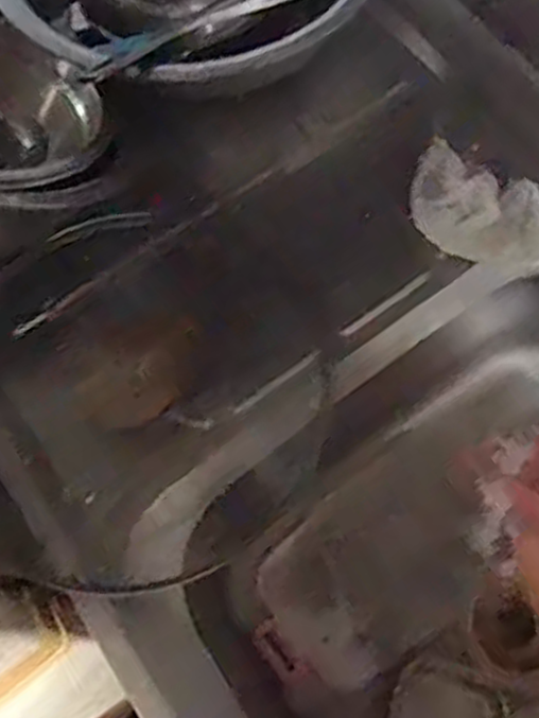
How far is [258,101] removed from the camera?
0.697 meters

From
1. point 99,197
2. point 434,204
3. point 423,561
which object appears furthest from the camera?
point 423,561

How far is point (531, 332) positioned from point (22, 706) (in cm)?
93.4

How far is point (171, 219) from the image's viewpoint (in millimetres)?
665

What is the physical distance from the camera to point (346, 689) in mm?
690

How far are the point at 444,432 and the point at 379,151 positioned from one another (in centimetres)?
27.0

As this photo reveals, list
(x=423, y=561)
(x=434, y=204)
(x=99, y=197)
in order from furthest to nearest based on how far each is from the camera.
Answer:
(x=423, y=561) > (x=99, y=197) > (x=434, y=204)

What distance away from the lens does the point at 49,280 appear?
0.635 metres

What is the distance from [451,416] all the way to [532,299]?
0.438 feet

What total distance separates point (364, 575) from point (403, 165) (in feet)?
1.207

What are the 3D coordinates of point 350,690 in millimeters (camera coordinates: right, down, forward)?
(68, 275, 690)

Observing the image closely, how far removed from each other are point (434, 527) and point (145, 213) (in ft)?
1.264

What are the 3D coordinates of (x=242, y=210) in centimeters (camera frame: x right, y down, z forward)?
(-2.2, -12.4, 67.3)

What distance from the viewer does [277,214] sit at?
0.675 m

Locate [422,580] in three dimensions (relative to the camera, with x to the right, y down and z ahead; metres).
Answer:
(0.139, 0.200, 0.741)

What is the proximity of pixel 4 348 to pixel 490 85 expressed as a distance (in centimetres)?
45.7

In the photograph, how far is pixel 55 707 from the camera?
1.268 metres

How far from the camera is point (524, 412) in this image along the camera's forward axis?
0.748m

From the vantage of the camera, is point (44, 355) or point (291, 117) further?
point (291, 117)

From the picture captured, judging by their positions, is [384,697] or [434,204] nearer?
[434,204]

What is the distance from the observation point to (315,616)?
722 millimetres

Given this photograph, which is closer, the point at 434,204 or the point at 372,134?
the point at 434,204

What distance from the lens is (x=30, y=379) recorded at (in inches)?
24.43
